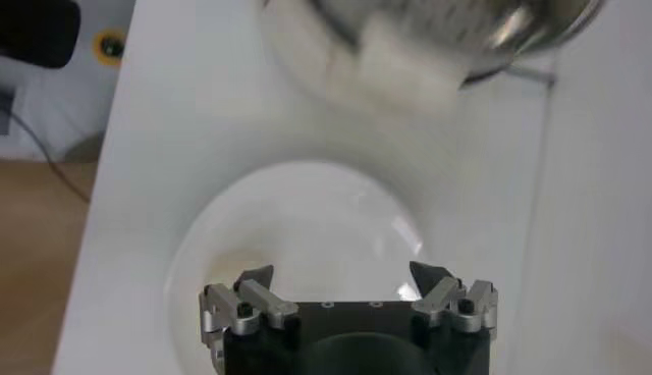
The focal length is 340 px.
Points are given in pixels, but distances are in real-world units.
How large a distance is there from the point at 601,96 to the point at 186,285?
0.60m

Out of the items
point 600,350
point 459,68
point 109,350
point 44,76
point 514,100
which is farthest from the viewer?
point 44,76

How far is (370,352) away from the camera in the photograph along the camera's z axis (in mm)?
128

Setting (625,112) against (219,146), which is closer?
(219,146)

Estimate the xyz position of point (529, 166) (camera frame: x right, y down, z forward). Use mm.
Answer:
(316, -43, 525)

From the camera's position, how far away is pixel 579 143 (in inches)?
19.09

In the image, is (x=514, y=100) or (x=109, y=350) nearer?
(x=109, y=350)

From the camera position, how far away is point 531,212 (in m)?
0.53

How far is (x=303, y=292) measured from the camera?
40.8 cm

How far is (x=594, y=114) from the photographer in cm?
47.2

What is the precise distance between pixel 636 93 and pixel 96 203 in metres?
0.66

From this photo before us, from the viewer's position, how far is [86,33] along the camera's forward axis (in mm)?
782

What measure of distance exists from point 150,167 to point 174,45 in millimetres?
138

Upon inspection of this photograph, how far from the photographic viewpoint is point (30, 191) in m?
0.92

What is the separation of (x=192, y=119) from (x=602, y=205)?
20.86 inches

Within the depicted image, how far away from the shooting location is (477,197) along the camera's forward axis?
0.49 meters

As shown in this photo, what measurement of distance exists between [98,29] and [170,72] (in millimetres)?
623

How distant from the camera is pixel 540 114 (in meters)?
0.53

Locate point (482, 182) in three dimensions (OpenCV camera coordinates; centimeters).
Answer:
(22.9, -1.6, 49.8)

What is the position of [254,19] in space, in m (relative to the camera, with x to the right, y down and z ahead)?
(-0.088, -0.205, 0.394)

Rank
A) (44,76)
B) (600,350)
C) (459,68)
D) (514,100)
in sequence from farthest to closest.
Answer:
(44,76) > (514,100) > (600,350) > (459,68)

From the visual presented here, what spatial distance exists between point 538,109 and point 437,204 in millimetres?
242

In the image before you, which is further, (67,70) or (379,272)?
(67,70)
